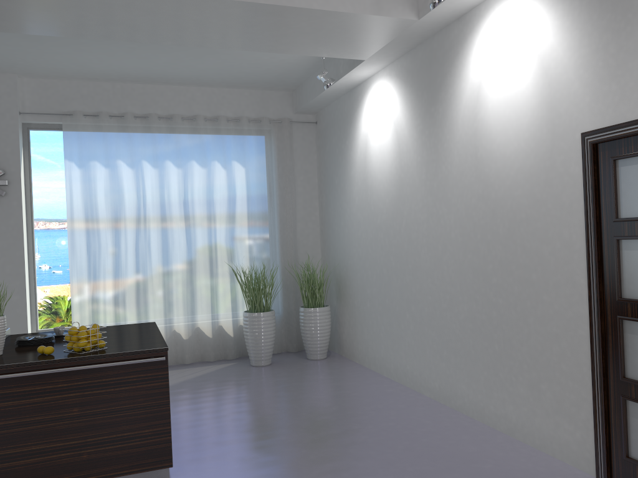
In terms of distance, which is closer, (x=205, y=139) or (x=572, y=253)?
(x=572, y=253)

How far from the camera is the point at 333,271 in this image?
283 inches

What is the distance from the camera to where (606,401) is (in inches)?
127

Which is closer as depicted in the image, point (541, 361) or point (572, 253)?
point (572, 253)

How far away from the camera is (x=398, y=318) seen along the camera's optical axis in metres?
5.55

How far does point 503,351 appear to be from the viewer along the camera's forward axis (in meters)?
4.06

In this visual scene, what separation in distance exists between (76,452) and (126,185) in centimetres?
398

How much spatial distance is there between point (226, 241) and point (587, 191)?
4689mm

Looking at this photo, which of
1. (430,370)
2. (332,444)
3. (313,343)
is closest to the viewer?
(332,444)

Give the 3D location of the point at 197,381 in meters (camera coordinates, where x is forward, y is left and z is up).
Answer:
(6.01, 1.32, -1.55)

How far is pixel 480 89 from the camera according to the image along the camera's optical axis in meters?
4.18

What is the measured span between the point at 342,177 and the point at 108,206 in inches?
111

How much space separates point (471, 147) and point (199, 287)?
402 centimetres

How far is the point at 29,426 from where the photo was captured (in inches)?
127

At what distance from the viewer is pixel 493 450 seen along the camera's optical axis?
149 inches

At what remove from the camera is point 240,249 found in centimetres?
715

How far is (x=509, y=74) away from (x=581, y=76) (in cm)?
65

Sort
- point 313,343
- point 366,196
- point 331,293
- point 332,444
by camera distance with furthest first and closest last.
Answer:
point 331,293
point 313,343
point 366,196
point 332,444

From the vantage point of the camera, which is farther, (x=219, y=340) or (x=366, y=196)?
(x=219, y=340)

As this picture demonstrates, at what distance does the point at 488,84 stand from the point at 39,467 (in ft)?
12.8

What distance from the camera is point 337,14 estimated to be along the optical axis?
4.20 metres

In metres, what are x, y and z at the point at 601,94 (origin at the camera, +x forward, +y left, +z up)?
(3.15, -1.61, 0.83)

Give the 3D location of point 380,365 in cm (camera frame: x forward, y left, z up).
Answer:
(599, -67, -137)
